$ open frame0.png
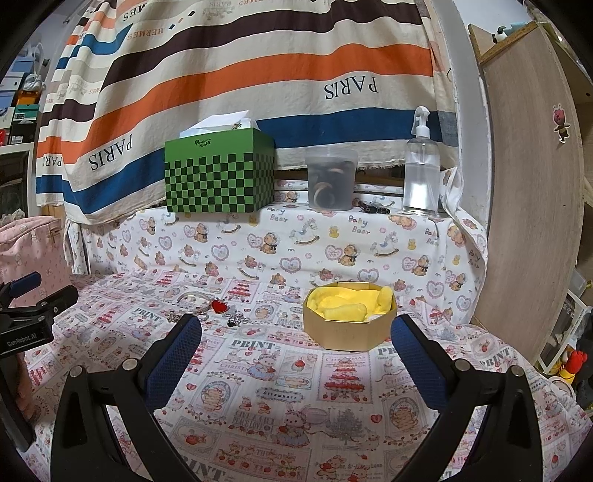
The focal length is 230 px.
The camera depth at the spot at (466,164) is 36 centimeters.
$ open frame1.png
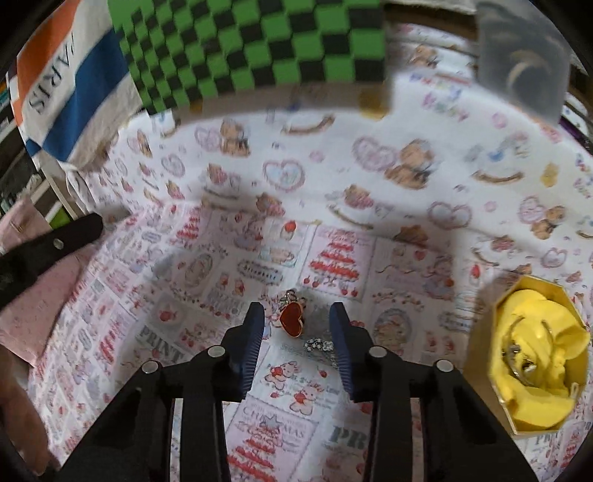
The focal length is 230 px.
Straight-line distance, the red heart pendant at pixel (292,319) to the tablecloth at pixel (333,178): 11 centimeters.
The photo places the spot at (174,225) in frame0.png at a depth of 40 centimeters.
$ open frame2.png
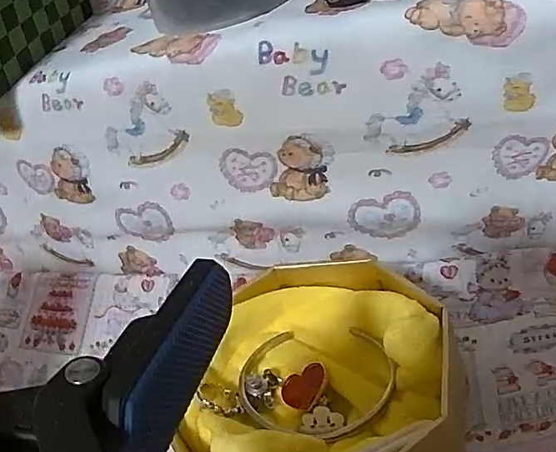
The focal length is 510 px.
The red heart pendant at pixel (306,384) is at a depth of 22 centimeters.
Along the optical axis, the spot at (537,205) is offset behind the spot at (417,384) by 5 centimeters.
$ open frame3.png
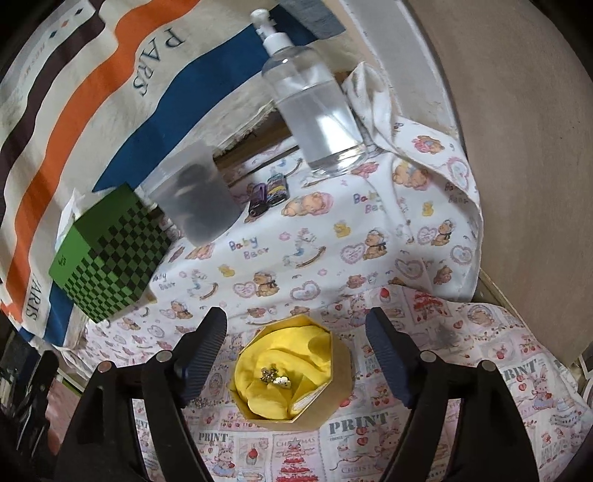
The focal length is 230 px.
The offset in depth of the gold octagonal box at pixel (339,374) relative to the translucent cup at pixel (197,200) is -6 centimeters.
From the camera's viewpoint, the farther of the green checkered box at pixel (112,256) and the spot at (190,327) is the spot at (190,327).
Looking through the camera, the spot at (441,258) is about 26 centimeters away.
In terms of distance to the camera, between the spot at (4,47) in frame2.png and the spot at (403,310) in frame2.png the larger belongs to the spot at (4,47) in frame2.png.
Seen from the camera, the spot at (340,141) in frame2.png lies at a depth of 23 centimeters.
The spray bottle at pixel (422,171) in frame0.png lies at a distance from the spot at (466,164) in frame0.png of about 14 centimeters.
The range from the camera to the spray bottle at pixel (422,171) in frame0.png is 35 centimeters.
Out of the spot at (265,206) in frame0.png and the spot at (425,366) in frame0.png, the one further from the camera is the spot at (265,206) in frame0.png.
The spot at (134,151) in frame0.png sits 35 centimeters from the camera.
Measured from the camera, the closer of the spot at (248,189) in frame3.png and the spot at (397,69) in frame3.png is the spot at (397,69) in frame3.png.
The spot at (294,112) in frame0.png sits 39 centimeters from the camera.
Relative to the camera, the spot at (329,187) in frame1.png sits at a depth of 17 centimeters.
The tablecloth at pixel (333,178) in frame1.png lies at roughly 16 centimeters from the camera.
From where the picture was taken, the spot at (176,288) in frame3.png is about 26 centimeters away.
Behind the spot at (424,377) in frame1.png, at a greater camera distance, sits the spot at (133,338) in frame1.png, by 9 centimeters.
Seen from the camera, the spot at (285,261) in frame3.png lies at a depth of 24 centimeters.
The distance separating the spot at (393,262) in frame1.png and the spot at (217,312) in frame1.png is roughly 15 centimeters.
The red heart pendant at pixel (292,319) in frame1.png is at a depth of 16 centimeters.
